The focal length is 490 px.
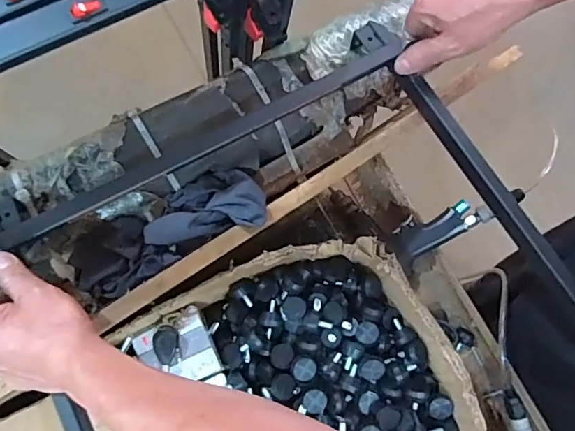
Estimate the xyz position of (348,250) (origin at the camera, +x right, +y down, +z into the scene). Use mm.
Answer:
(72, 41, 584)

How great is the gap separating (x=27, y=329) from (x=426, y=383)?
1.416 ft

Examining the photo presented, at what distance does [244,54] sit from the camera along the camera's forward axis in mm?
701

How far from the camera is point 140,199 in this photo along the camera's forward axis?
21.92 inches

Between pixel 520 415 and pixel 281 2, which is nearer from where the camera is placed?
pixel 281 2

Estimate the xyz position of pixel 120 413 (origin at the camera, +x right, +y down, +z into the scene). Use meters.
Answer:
(-0.119, 0.141, 0.349)

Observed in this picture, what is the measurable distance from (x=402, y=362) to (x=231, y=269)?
0.229 metres

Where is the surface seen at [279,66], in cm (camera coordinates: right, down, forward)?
(-0.9, -17.7, 58.6)

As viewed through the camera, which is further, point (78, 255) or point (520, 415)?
point (520, 415)

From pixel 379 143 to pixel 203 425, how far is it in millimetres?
390

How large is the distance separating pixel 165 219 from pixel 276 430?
29.5 centimetres

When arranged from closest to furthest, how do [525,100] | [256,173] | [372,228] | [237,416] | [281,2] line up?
1. [237,416]
2. [281,2]
3. [256,173]
4. [372,228]
5. [525,100]

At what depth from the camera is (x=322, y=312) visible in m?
0.596

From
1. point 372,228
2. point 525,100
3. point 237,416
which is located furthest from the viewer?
point 525,100

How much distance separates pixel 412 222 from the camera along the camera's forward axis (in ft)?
2.442

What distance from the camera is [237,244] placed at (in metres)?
0.553

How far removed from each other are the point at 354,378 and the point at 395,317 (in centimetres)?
8.9

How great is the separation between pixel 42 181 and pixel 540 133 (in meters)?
1.827

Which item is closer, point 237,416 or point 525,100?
point 237,416

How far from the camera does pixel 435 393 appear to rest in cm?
57.6

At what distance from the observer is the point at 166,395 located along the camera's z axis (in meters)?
0.357

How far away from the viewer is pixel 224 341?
61.8 cm

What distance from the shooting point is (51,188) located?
1.792ft
